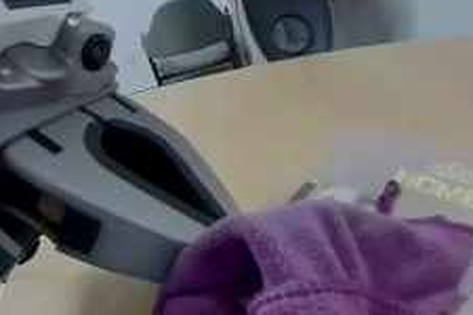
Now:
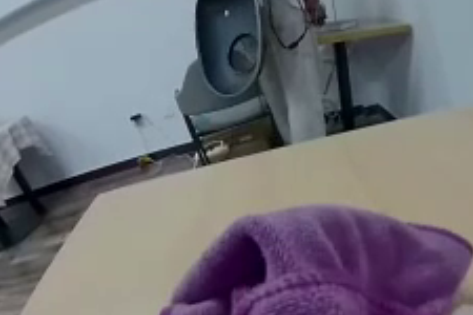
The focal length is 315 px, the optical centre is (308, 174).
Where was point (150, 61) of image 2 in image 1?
[116, 5]
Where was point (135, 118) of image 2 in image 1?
hidden
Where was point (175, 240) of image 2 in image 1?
[183, 117]
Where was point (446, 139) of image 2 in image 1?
[382, 58]
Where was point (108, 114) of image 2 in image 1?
hidden
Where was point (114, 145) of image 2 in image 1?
hidden
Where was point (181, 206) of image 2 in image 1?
[183, 100]
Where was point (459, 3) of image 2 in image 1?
out of view
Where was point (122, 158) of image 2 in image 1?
hidden
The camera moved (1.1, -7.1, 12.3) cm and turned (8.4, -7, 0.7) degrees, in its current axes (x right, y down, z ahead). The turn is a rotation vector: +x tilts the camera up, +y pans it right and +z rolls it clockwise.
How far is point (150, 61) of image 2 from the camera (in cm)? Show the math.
Same point in image 1: (116, 5)
Lens distortion: too large to triangulate
Depth ≈ 201.6 cm
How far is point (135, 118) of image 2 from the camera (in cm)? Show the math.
Same point in image 1: hidden, so can't triangulate
Depth ≈ 217.5 cm
